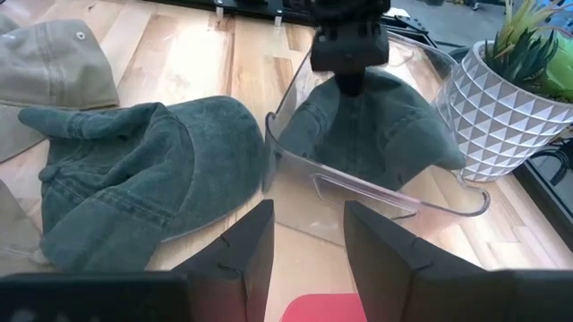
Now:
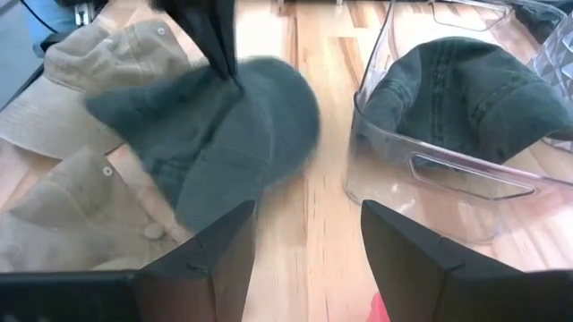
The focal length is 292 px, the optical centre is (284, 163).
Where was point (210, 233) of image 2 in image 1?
on the gripper
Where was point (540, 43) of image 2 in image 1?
[443, 81]
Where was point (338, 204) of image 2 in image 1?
hidden
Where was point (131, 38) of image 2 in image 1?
[40, 38]
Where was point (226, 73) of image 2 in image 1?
moved
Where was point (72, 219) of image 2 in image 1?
out of view
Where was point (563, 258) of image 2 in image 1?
hidden
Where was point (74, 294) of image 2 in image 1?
on the gripper
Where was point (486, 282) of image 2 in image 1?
on the gripper
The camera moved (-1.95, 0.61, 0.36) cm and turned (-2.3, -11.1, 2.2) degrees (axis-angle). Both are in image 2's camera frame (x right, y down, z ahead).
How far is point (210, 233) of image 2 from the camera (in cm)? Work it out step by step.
Same point in image 1: it moves with the camera, so can't triangulate
Depth ≈ 7.5 cm
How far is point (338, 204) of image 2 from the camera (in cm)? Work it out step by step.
Same point in image 1: hidden, so can't triangulate
Depth ≈ 27.2 cm
